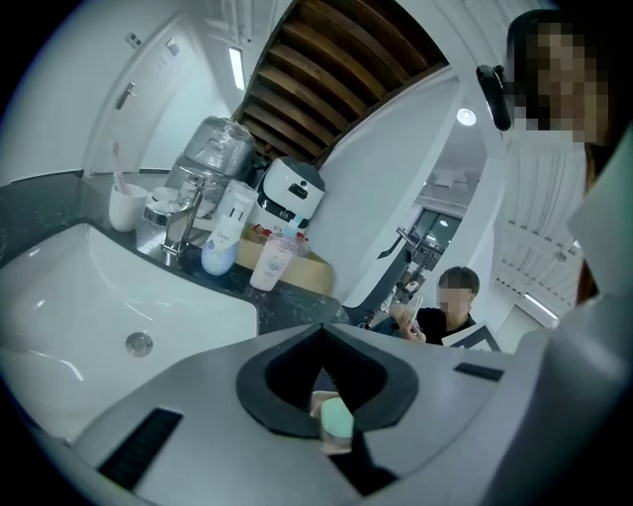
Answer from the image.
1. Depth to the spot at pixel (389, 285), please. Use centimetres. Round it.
The depth of the spot at pixel (389, 285) is 132 centimetres.
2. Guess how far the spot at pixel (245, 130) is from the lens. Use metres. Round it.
In this image, the depth of the spot at pixel (245, 130) is roughly 0.97 metres.
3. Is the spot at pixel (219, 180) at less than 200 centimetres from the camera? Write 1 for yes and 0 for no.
1
